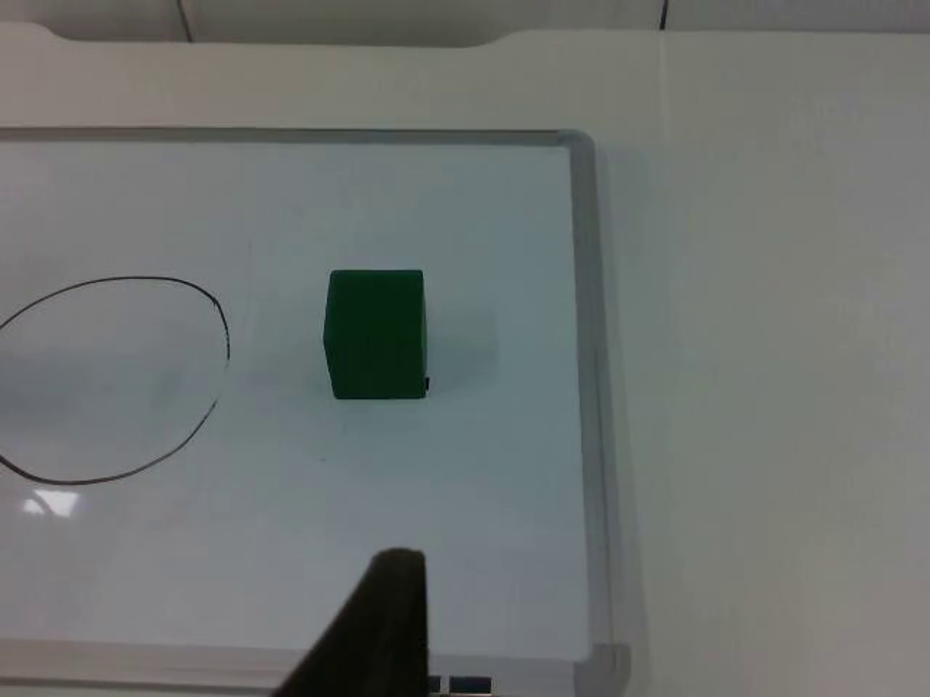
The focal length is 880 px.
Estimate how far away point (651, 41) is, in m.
0.68
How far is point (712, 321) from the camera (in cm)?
50.0
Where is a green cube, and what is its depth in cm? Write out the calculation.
Position in the image: (375, 331)
Endpoints: (375, 270), (375, 398)
Size in pixels = 398 - 270 = 128 px
Real size ≈ 6.7 cm
Distance = focal length * real size / size in pixels = 880 * 6.7 / 128 = 46.1 cm
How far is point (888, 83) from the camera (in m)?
0.64
